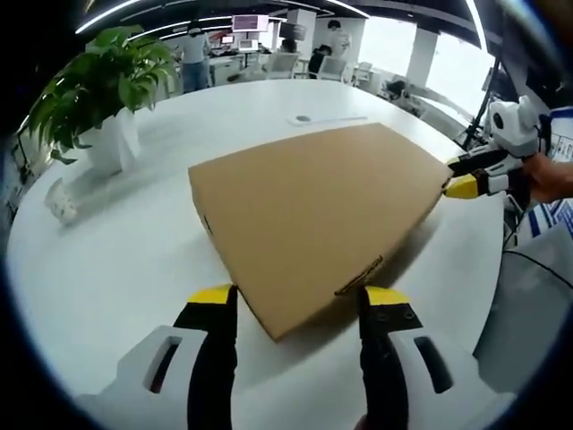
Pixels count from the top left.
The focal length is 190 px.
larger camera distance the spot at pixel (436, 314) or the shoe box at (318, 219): spot at pixel (436, 314)
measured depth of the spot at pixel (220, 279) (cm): 18
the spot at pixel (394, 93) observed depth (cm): 358
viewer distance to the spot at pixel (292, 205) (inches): 5
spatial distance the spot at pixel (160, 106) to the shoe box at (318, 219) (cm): 85
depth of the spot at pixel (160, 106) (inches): 22
